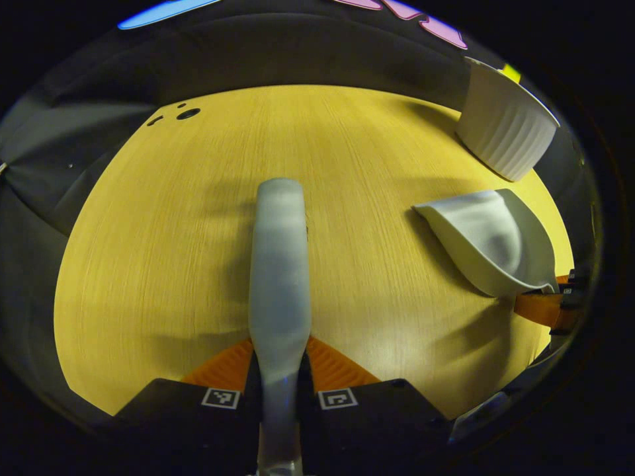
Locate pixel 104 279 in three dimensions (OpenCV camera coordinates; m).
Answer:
(-0.236, 0.054, 0.142)

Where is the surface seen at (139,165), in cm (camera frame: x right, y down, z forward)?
(-28.0, -14.0, 23.4)

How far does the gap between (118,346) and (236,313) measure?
0.144 m

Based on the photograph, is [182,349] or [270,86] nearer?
[182,349]

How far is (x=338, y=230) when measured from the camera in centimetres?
20.2

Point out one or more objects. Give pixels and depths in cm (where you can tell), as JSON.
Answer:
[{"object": "dustpan", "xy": [488, 240]}, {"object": "bin", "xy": [506, 129]}, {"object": "small white broom", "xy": [280, 264], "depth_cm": 11.7}, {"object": "wooden desktop", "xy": [170, 250], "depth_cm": 17.3}]

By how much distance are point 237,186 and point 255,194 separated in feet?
0.089

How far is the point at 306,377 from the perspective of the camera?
8.4 centimetres

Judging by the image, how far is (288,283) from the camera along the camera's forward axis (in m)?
0.113

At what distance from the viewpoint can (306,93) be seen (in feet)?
1.212

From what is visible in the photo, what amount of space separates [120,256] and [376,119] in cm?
45.7

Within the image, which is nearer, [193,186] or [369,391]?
[369,391]

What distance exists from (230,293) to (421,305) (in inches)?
6.79

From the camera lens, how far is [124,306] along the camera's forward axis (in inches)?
5.29

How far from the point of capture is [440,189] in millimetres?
246

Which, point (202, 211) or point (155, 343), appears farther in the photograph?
point (202, 211)

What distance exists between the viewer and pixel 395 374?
0.450 ft

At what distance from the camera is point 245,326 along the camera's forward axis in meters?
0.149
